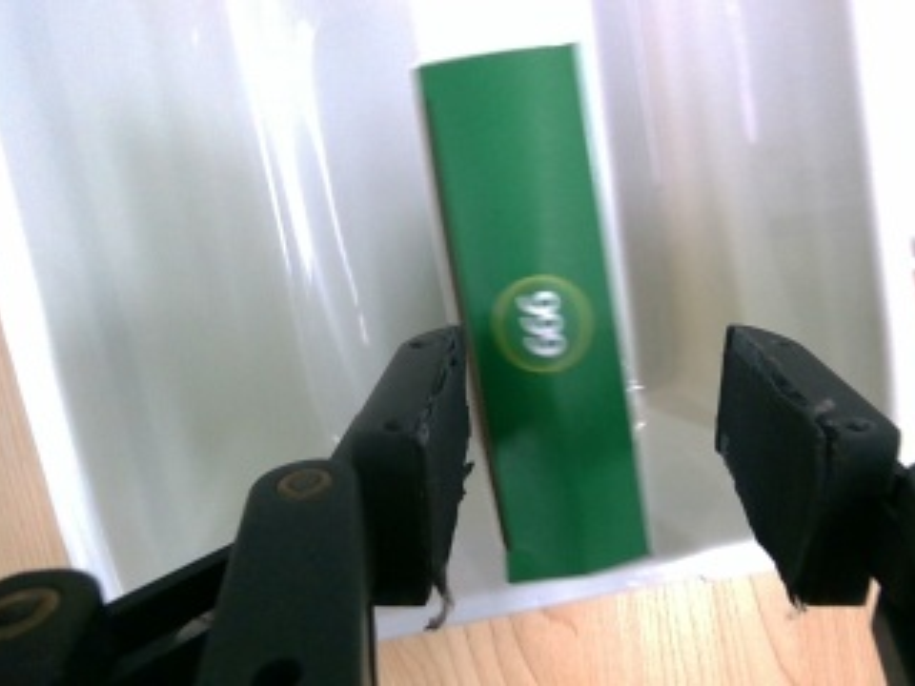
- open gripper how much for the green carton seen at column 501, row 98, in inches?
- ~1.1 in
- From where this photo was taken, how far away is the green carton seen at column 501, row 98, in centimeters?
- ~11.0 cm
